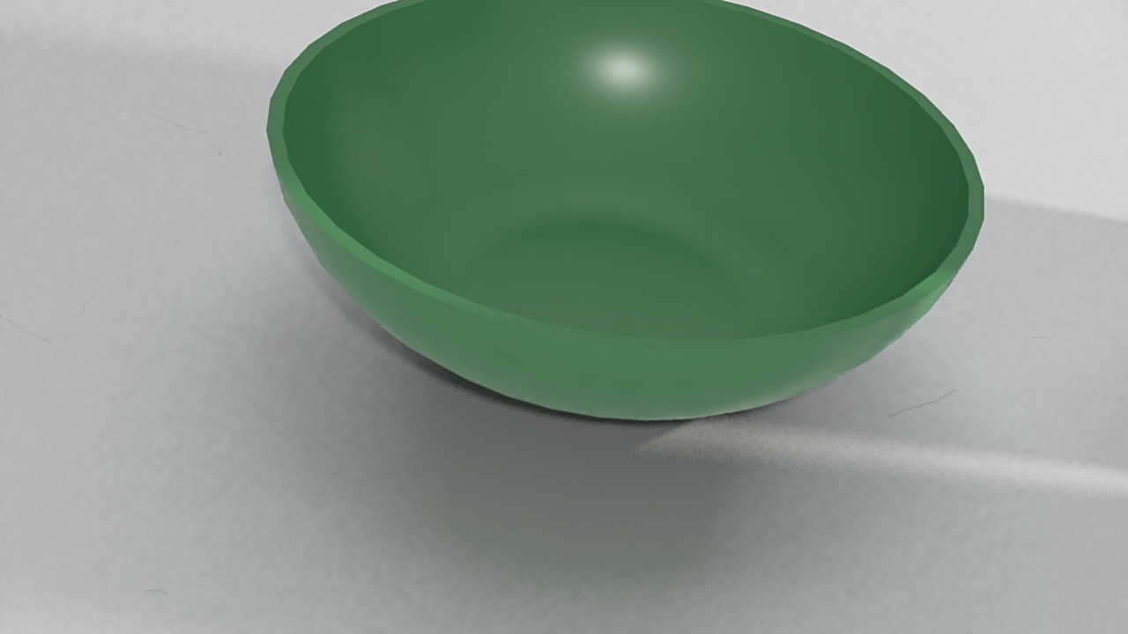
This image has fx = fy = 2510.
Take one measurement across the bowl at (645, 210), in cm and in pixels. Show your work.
Physical size ≈ 13.0 cm
Edge pixels: (289, 210), (983, 210)
Size in pixels = 983 − 289 = 694 px
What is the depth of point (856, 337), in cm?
43.6
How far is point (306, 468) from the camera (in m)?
0.447
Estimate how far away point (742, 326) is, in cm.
49.3
